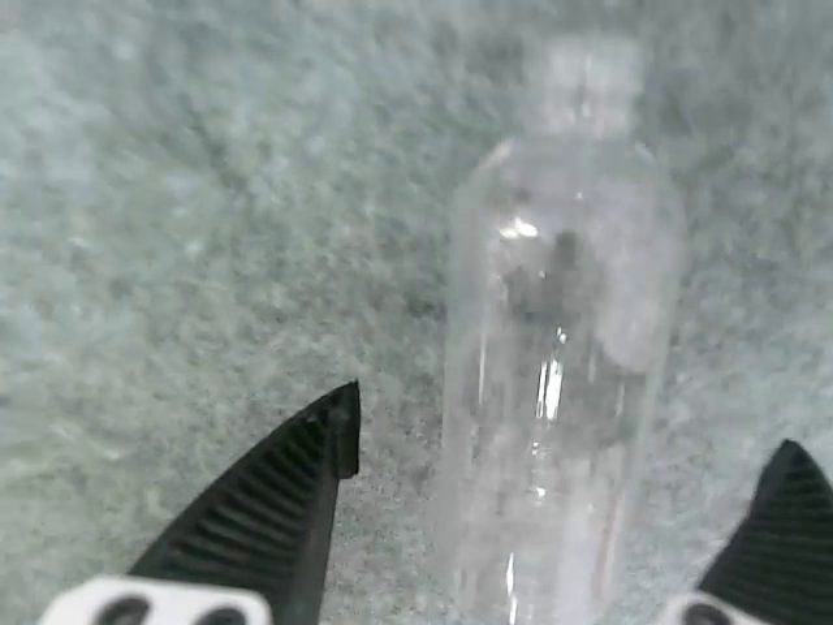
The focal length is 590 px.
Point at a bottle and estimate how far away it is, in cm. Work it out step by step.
Pixel: (568, 237)
Edges: (448, 322), (667, 336)
Apparent size = sqrt((667 - 448)^2 + (336 - 322)^2) = 219 px
True size ≈ 5.3 cm
Depth = focal length * true size / apparent size = 590 * 5.3 / 219 = 14.3 cm
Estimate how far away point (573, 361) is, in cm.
14.3
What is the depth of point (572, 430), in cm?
14.9
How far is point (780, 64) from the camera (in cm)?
12.1
